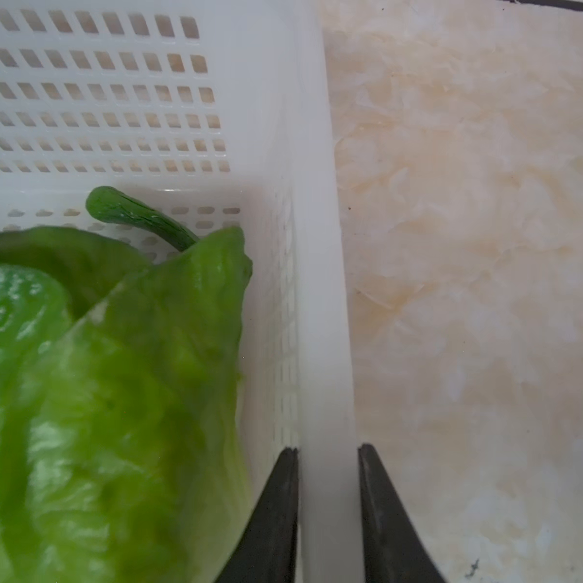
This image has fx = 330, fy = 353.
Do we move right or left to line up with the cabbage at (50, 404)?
For the cabbage at (50, 404), it's left.
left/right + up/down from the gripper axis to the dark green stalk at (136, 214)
You'd move 10.7 centimetres to the left and 3.3 centimetres up.
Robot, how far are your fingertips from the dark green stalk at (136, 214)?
Close to 16.6 centimetres.
